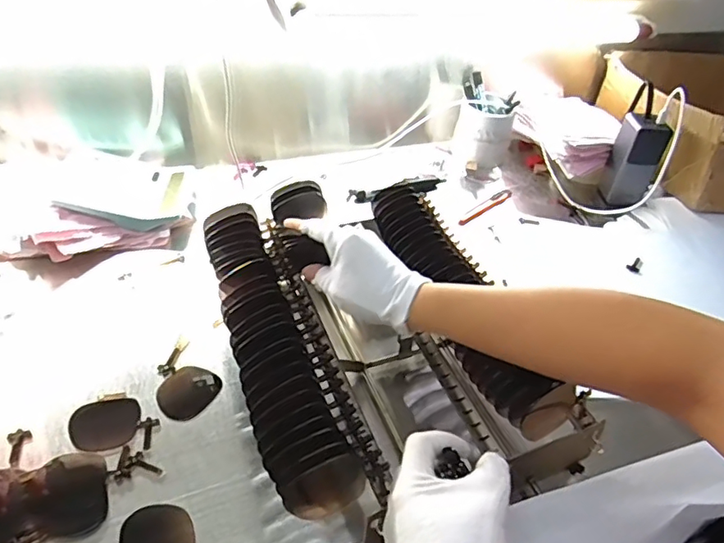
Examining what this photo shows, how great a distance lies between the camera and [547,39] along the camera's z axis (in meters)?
0.946

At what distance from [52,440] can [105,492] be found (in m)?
0.068

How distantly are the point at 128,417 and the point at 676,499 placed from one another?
0.440 meters

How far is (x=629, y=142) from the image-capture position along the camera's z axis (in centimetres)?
75.5

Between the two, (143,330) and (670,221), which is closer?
(143,330)

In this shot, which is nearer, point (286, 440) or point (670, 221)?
point (286, 440)

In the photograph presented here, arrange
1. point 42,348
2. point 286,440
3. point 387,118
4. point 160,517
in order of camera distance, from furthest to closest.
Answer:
point 387,118, point 42,348, point 160,517, point 286,440

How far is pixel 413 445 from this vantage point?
0.355 meters

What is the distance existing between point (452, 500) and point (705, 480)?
0.720ft

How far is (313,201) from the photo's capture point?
21.20 inches

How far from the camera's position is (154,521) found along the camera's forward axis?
409 mm

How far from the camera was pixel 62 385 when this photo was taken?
0.493 metres

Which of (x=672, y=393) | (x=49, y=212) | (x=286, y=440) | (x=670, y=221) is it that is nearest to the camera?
(x=672, y=393)

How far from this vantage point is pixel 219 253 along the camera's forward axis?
1.684 feet

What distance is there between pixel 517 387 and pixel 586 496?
0.088 meters

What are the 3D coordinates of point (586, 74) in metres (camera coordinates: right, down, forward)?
(0.410, -0.359, 0.954)

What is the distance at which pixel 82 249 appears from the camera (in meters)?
0.612

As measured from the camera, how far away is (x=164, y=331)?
543mm

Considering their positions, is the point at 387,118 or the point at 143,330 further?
the point at 387,118

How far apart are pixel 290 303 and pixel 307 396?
101 millimetres

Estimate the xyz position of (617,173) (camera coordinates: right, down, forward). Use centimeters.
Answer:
(38.4, -14.7, 78.8)

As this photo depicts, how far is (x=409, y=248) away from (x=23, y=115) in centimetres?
57.4

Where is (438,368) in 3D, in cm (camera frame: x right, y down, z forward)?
(6.6, 8.2, 46.0)
